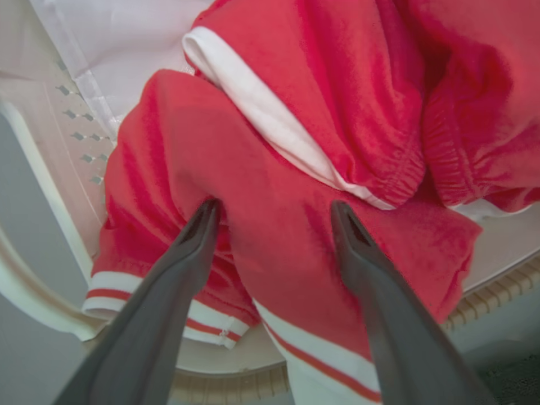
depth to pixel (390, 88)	12.3 centimeters.
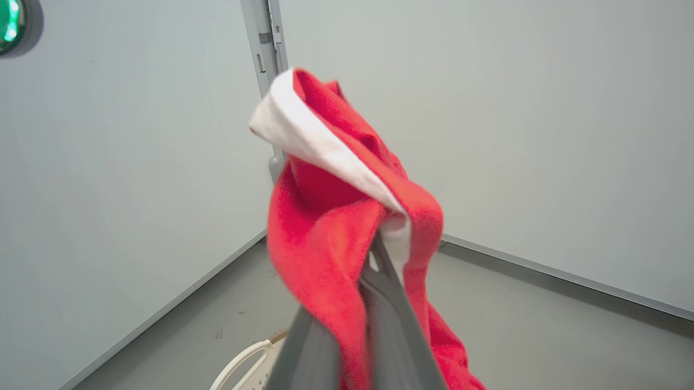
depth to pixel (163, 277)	56.8 centimeters.
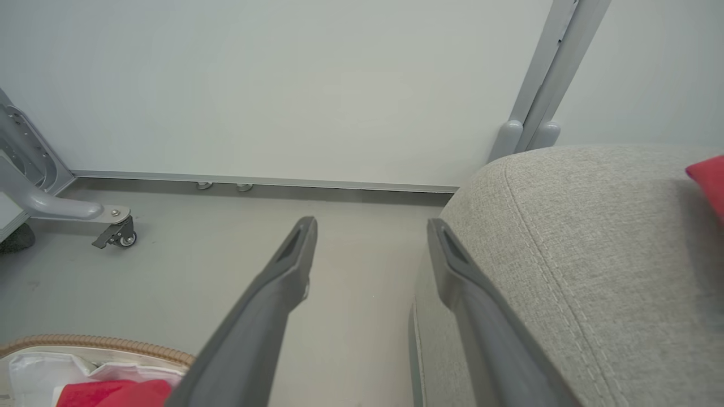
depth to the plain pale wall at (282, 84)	46.8 centimeters.
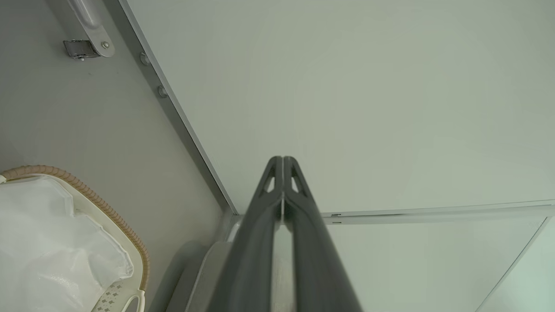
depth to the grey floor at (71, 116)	44.5 centimeters.
